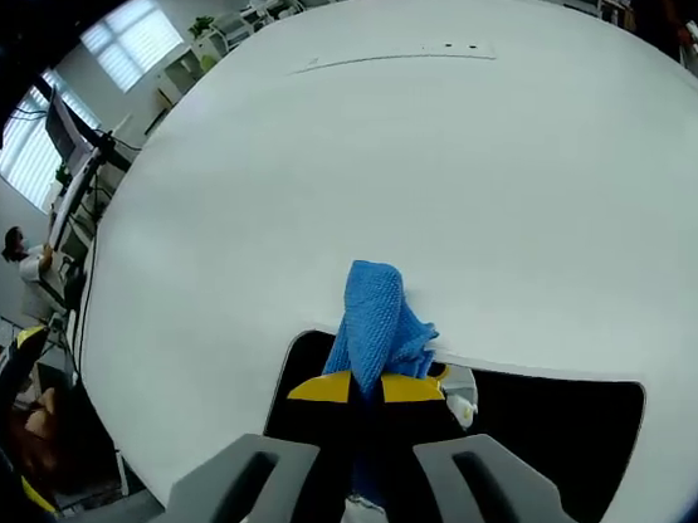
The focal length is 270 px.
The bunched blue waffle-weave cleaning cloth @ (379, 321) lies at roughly 0.106m from the camera.
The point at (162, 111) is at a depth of 2.762m.
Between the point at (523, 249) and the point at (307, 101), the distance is 0.279m.
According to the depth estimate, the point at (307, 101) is 0.274m from the camera.
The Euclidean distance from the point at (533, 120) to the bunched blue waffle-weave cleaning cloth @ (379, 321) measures 0.230m.
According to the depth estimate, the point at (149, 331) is 0.205m from the camera.
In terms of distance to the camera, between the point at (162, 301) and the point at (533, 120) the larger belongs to the point at (162, 301).
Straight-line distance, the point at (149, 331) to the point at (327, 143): 0.257m.
